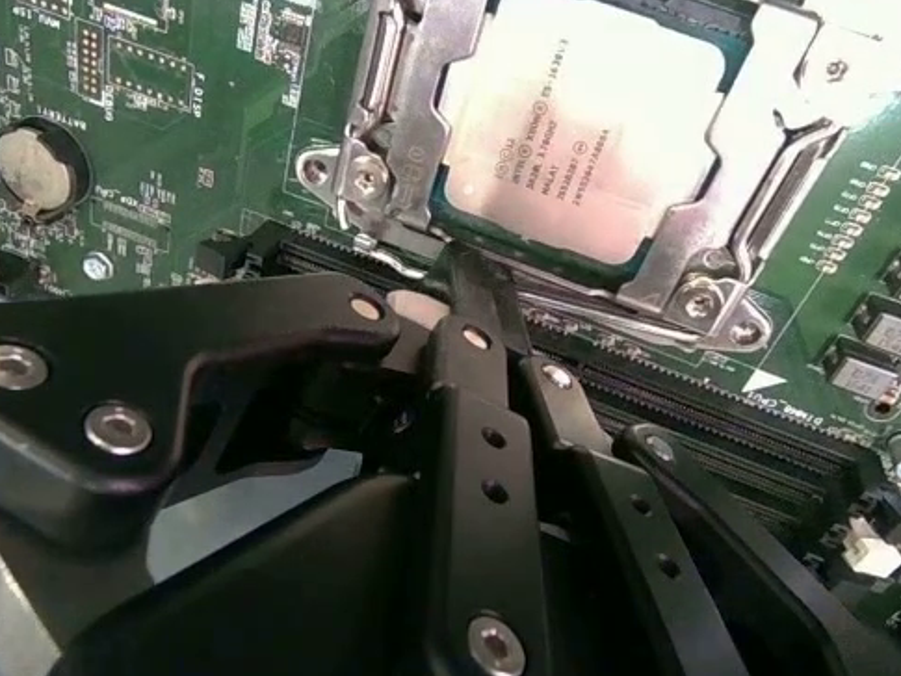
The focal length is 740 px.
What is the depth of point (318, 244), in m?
0.166
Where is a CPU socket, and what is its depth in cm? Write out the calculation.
Pixel: (589, 108)
Edges: (369, 20), (809, 185)
Size in pixels = √((809 − 369)² + (185 − 20)²) = 470 px
True size ≈ 8.3 cm
Distance from the camera = focal length × true size ÷ size in pixels = 740 × 8.3 ÷ 470 = 13.1 cm
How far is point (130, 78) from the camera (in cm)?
15.9
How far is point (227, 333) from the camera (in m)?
0.090
